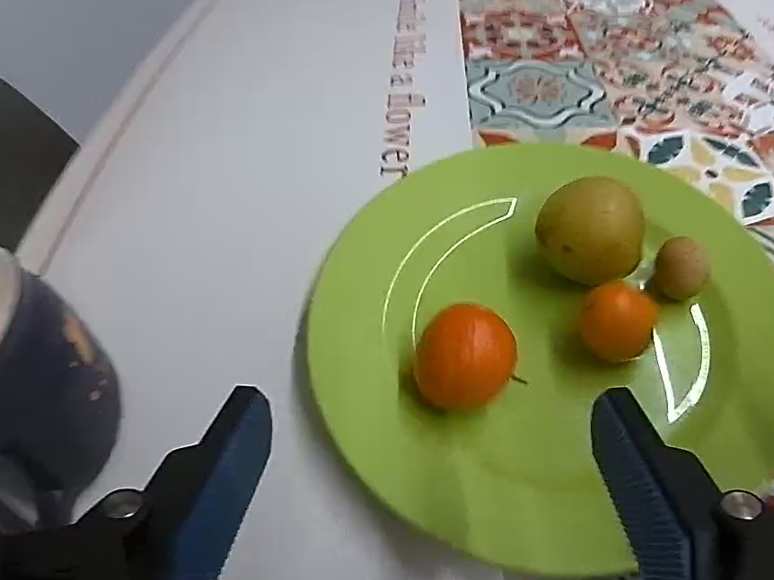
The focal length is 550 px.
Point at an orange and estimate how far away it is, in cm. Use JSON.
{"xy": [464, 357], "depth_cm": 19.2}
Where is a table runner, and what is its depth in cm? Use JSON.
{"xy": [589, 38], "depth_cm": 43.1}
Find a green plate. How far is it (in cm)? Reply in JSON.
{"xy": [505, 483], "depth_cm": 18.6}
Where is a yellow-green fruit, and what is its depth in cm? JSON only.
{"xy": [589, 224], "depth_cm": 22.3}
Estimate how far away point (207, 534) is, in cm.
7.9
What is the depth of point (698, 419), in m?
0.200
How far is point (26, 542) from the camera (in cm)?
6.2
